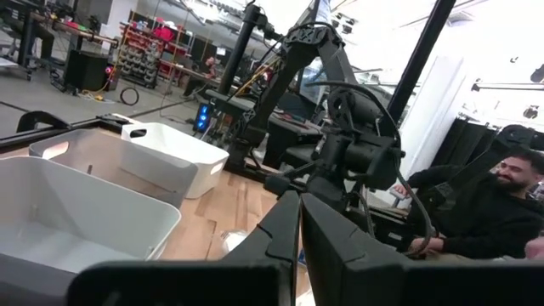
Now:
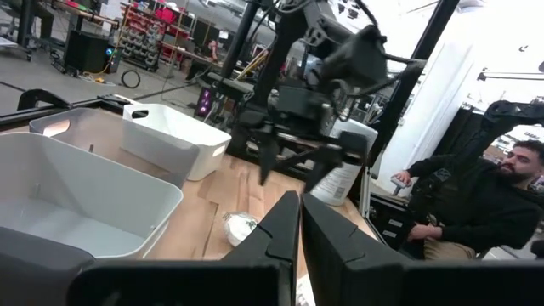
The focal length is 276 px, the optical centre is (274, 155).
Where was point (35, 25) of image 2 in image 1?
[35, 46]
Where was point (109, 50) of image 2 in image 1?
[108, 68]
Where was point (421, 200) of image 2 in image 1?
[420, 212]
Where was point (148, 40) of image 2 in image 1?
[146, 58]
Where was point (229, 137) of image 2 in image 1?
[226, 154]
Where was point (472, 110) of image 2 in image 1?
[467, 120]
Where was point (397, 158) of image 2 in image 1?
hidden
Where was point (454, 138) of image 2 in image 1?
[451, 149]
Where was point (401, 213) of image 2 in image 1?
[401, 227]
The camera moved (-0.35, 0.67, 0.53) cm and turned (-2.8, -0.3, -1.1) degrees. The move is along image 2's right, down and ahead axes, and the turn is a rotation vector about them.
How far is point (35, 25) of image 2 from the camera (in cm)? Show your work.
In image 1: (35, 46)
Lens distortion: small
Corrected for the turn = (35, 46) rotated by (2.8, 0.3, 1.1) degrees = (35, 26)
Disparity in y = 26 - 25 = 1 px, too small to triangulate
Depth ≈ 348.0 cm
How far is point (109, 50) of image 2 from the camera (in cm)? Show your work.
In image 1: (108, 68)
Lens distortion: small
Corrected for the turn = (108, 68) rotated by (2.8, 0.3, 1.1) degrees = (109, 50)
Disparity in x = 109 - 109 = 0 px, too small to triangulate
Depth ≈ 362.7 cm
